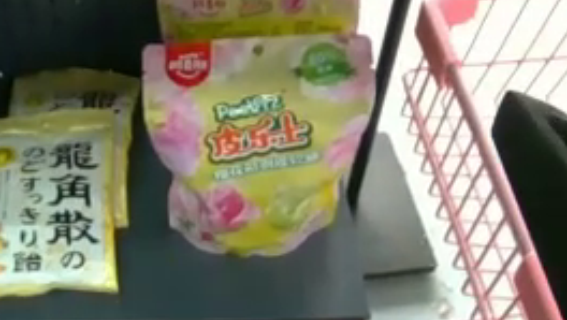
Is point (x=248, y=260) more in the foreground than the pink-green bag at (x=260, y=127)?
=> nope
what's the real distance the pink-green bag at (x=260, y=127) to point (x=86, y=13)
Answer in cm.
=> 25.6
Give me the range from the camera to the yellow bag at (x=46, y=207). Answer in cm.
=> 60.1
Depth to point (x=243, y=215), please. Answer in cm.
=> 58.2
